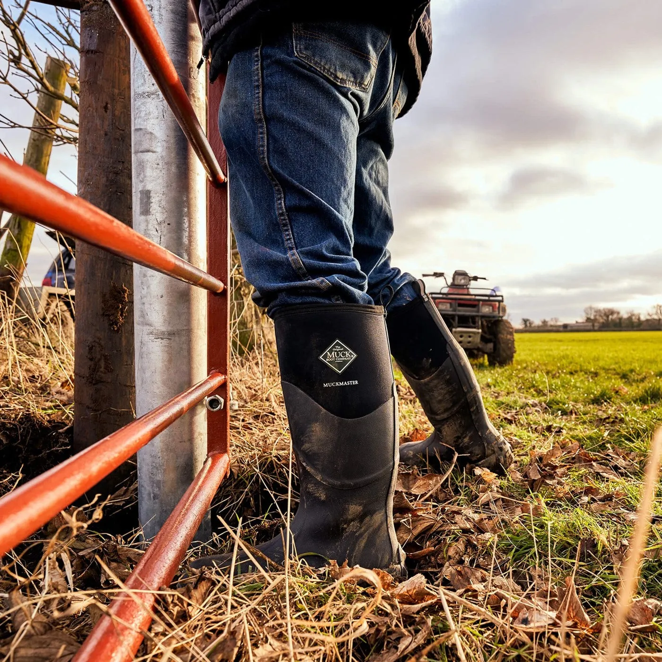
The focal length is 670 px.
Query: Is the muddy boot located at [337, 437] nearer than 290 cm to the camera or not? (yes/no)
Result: yes
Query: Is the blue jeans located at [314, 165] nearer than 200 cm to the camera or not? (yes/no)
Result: yes
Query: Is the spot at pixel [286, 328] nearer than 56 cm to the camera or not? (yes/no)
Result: no
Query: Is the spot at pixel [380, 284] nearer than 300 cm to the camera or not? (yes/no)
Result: yes
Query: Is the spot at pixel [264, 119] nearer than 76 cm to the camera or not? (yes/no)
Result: no
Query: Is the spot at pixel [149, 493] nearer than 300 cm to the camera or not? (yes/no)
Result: yes
